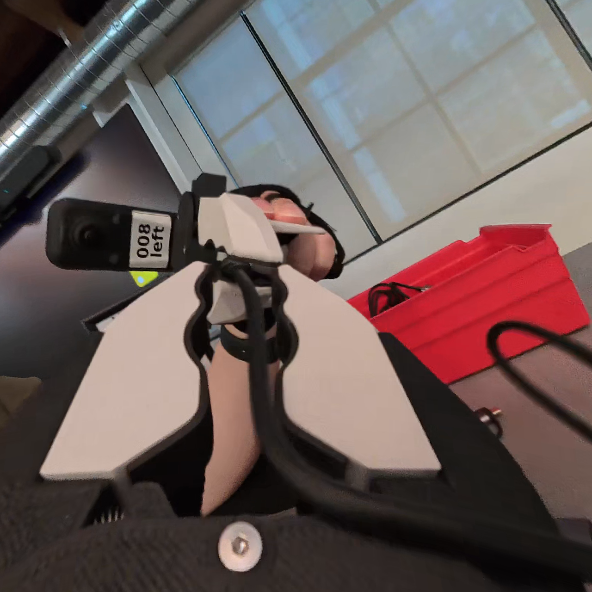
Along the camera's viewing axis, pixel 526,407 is 32.9 cm out.
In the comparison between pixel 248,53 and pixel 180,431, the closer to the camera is pixel 180,431.
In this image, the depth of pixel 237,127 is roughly 291.4 cm.
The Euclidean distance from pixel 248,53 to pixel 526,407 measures 319.5 cm.
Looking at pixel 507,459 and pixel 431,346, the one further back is pixel 431,346.
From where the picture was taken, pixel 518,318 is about 39.7 cm away.
